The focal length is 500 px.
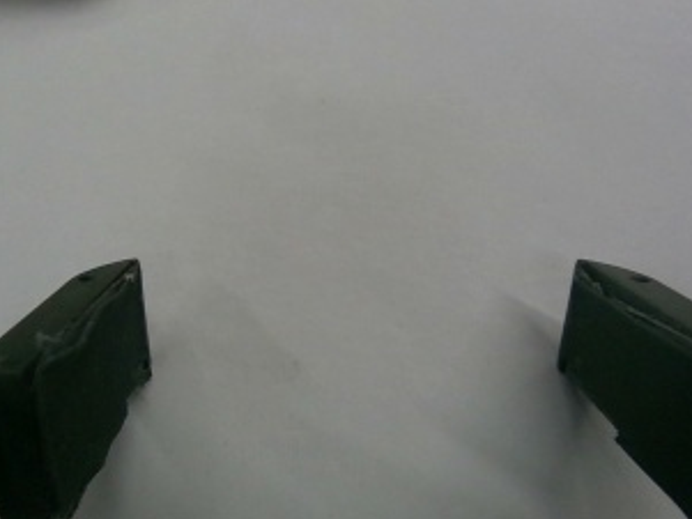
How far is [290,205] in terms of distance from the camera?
12.5cm

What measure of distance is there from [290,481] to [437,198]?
7.6 centimetres

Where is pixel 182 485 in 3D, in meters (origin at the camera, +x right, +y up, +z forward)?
(-0.032, -0.045, 0.096)

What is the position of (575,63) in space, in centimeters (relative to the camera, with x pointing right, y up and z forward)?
(7.0, 6.0, 15.7)

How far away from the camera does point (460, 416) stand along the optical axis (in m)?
0.108

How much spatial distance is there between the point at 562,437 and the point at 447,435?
22 mm

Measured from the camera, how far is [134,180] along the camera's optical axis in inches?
4.56

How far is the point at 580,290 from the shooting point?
0.091 m

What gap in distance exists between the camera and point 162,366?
0.093m

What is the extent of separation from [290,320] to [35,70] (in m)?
0.104

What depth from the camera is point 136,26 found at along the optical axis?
14.6 cm

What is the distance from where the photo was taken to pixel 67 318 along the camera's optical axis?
68 mm

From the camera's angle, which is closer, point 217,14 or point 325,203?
point 325,203

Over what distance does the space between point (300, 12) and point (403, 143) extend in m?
0.058

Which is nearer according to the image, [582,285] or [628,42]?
[582,285]

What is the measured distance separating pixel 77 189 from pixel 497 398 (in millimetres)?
104

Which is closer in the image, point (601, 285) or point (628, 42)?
point (601, 285)

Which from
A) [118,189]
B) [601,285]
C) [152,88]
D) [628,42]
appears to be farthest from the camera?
[628,42]

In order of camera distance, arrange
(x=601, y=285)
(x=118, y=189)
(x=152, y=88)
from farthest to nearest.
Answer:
(x=152, y=88)
(x=118, y=189)
(x=601, y=285)

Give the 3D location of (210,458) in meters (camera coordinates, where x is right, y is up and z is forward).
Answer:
(-0.027, -0.040, 0.099)

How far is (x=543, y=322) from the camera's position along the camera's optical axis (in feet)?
0.345

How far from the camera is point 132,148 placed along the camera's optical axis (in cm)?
12.0

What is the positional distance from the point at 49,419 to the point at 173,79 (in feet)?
0.352
